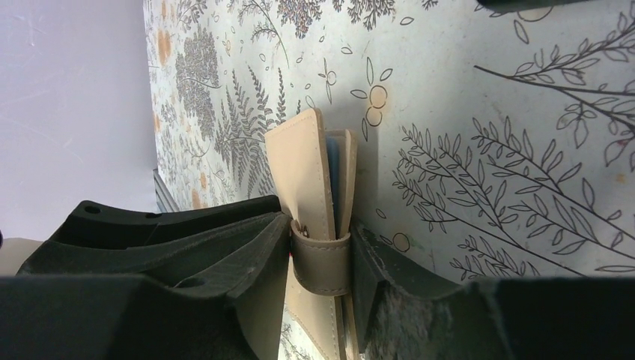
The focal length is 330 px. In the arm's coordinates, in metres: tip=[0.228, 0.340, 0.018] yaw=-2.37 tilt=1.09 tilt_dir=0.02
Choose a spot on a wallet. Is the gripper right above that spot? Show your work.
Wallet: at (318, 275)
Spot straight below the gripper: (318, 223)
Gap right in the image ≈ 0.020 m
Gap up in the image ≈ -0.014 m
Image right, in the arm's axes = (cos(yaw), sin(yaw)) = (cos(-2.37), sin(-2.37)) = (-0.717, -0.697)
Image up, in the arm's axes = (-sin(yaw), cos(yaw)) = (0.697, -0.717)
Move = gap right × image right + gap up × image up = 0.020 × (-0.717, -0.697) + (-0.014) × (0.697, -0.717) = (-0.024, -0.004) m
Target = tip + move = (0.228, 0.340) + (-0.024, -0.004) = (0.204, 0.336) m
Length of the move = √((-0.024)² + (-0.004)²) = 0.024 m
Lined up (within 0.02 m)? 0.024 ≥ 0.02, so no
